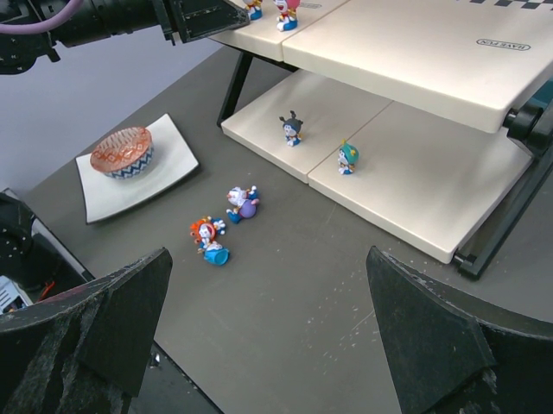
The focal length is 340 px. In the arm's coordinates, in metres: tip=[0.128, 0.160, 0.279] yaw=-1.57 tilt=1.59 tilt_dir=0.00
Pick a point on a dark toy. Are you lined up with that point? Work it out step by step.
Dark toy: at (292, 128)
Where the gripper would land, going straight down: (327, 397)
Gap right in the image: about -0.013 m
Gap up in the image: about 0.369 m
Image right, in the arm's axes = (cos(yaw), sin(yaw)) = (cos(-1.57), sin(-1.57)) = (0.001, -1.000)
Image up, in the arm's axes = (-sin(yaw), cos(yaw)) = (1.000, 0.001)
Move = gap right * image right + gap up * image up = -0.013 * (0.001, -1.000) + 0.369 * (1.000, 0.001) = (0.369, 0.013) m
Goal = tip + move = (0.128, 0.160) + (0.369, 0.013) = (0.497, 0.173) m
Length of the move = sqrt(0.369^2 + 0.013^2) = 0.369 m
Lined up (within 0.02 m)? 0.369 >= 0.02, so no
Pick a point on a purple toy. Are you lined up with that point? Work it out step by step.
Purple toy: at (244, 202)
Where the gripper would land, going straight down: (327, 397)
Gap right in the image: about -0.097 m
Gap up in the image: about 0.260 m
Image right, in the arm's axes = (cos(yaw), sin(yaw)) = (cos(-1.57), sin(-1.57)) = (0.001, -1.000)
Image up, in the arm's axes = (-sin(yaw), cos(yaw)) = (1.000, 0.001)
Move = gap right * image right + gap up * image up = -0.097 * (0.001, -1.000) + 0.260 * (1.000, 0.001) = (0.260, 0.097) m
Goal = tip + move = (0.128, 0.160) + (0.260, 0.097) = (0.388, 0.257) m
Length of the move = sqrt(0.260^2 + 0.097^2) = 0.278 m
Lined up (within 0.02 m)? 0.278 >= 0.02, so no
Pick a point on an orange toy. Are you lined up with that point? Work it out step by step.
Orange toy: at (208, 234)
Where the gripper would land, going straight down: (327, 397)
Gap right in the image: about -0.150 m
Gap up in the image: about 0.215 m
Image right, in the arm's axes = (cos(yaw), sin(yaw)) = (cos(-1.57), sin(-1.57)) = (0.001, -1.000)
Image up, in the arm's axes = (-sin(yaw), cos(yaw)) = (1.000, 0.001)
Move = gap right * image right + gap up * image up = -0.150 * (0.001, -1.000) + 0.215 * (1.000, 0.001) = (0.215, 0.150) m
Goal = tip + move = (0.128, 0.160) + (0.215, 0.150) = (0.343, 0.310) m
Length of the move = sqrt(0.215^2 + 0.150^2) = 0.262 m
Lined up (within 0.02 m)? 0.262 >= 0.02, so no
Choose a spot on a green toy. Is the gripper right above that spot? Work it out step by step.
Green toy: at (347, 157)
Where the gripper would land, going straight down: (327, 397)
Gap right in the image: about 0.062 m
Gap up in the image: about 0.283 m
Image right, in the arm's axes = (cos(yaw), sin(yaw)) = (cos(-1.57), sin(-1.57)) = (0.001, -1.000)
Image up, in the arm's axes = (-sin(yaw), cos(yaw)) = (1.000, 0.001)
Move = gap right * image right + gap up * image up = 0.062 * (0.001, -1.000) + 0.283 * (1.000, 0.001) = (0.283, -0.062) m
Goal = tip + move = (0.128, 0.160) + (0.283, -0.062) = (0.411, 0.098) m
Length of the move = sqrt(0.283^2 + (-0.062)^2) = 0.290 m
Lined up (within 0.02 m)? 0.290 >= 0.02, so no
